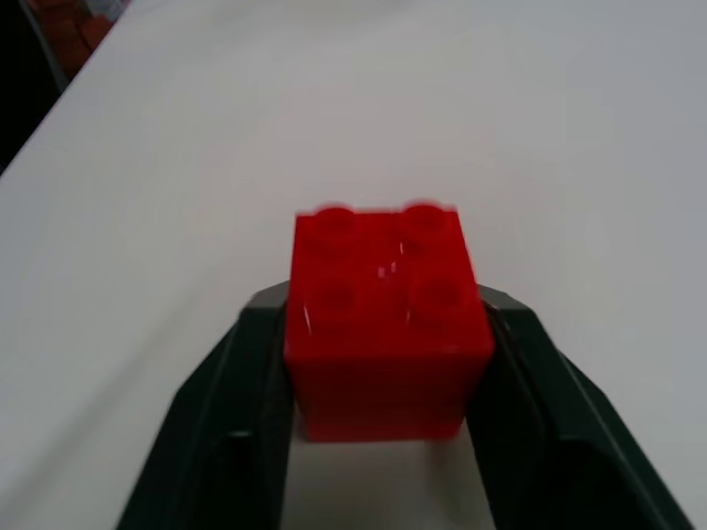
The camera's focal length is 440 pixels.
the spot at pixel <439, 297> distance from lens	2.7 in.
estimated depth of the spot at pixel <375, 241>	3.1 in.
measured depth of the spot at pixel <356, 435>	3.3 in.
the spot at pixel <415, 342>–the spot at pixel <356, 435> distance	1.2 in.
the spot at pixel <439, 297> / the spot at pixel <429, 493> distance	1.5 in.
